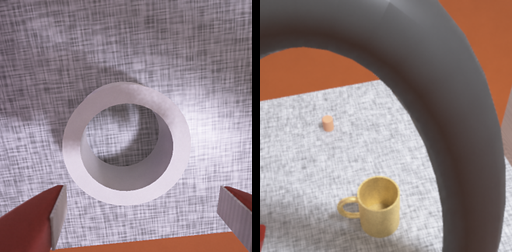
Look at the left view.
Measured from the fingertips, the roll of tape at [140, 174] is 7.9 centimeters away.
